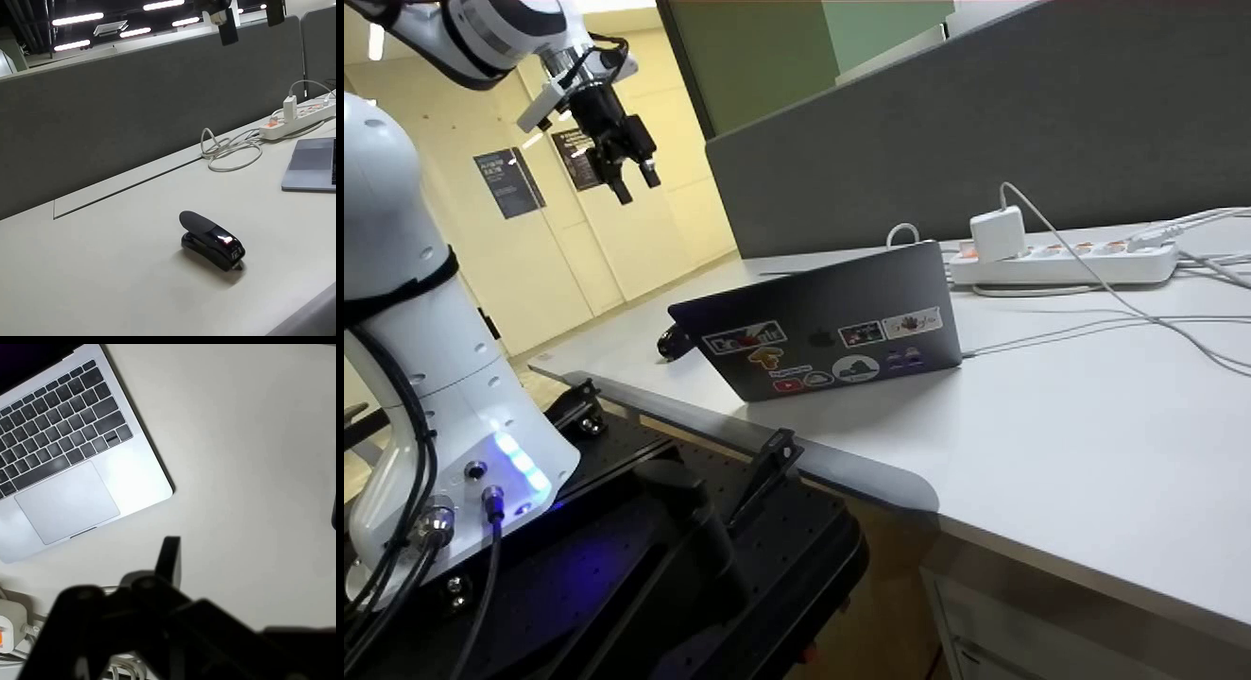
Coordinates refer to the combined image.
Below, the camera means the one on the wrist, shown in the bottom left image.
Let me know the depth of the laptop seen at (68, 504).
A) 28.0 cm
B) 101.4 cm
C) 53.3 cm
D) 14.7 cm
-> C
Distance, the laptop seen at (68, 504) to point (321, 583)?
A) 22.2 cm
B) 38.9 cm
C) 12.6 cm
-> B
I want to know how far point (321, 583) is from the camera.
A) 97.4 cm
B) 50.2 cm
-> B
